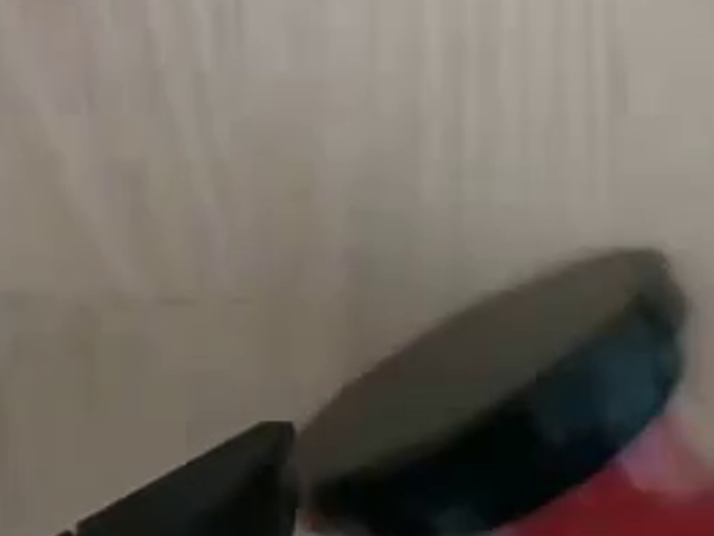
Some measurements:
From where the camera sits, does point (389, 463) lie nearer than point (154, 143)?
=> Yes
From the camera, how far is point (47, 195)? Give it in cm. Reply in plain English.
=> Depth: 11 cm.
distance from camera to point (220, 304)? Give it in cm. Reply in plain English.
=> Close to 12 cm.
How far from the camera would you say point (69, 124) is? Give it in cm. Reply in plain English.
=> That's 11 cm.
